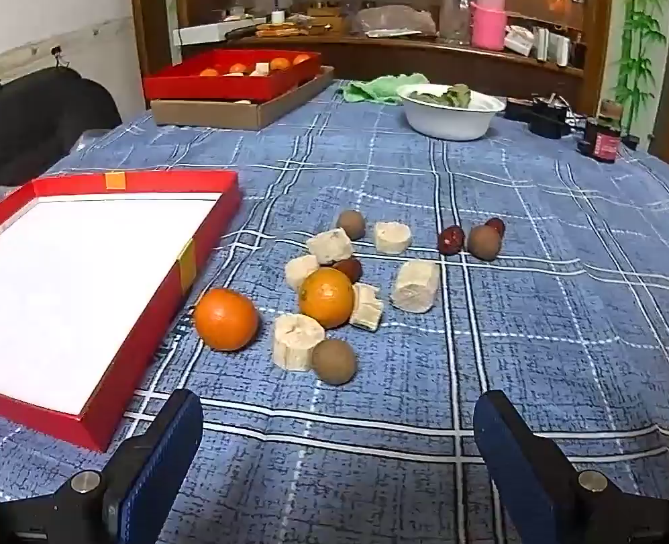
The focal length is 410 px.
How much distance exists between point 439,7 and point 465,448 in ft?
3.848

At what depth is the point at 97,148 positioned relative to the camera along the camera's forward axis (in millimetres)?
463

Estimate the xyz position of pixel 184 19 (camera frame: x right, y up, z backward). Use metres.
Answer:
(-0.489, 0.836, -1.115)

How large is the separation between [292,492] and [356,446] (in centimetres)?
3.7

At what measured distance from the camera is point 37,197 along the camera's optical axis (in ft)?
1.157

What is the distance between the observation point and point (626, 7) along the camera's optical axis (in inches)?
27.38

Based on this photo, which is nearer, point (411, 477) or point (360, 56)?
point (411, 477)

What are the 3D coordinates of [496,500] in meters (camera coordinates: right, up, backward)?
(0.072, -0.100, -0.152)

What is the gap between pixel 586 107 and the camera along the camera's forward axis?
2.569 ft

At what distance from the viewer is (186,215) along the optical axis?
32.7cm

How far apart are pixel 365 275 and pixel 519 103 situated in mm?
495

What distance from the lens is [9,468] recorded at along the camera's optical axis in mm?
140

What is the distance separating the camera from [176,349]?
222 millimetres

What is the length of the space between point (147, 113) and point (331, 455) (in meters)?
0.592

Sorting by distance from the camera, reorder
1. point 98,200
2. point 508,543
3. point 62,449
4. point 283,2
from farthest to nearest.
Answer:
point 283,2
point 98,200
point 62,449
point 508,543

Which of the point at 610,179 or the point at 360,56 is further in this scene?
the point at 360,56

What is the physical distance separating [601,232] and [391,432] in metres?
0.305

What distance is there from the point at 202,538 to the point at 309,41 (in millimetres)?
1057

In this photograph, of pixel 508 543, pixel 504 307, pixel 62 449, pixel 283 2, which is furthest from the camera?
pixel 283 2

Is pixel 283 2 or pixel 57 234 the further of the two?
pixel 283 2

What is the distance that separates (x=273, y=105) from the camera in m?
0.512

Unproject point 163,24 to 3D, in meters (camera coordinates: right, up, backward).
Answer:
(-0.656, 0.963, -1.291)

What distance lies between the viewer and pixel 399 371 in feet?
0.700
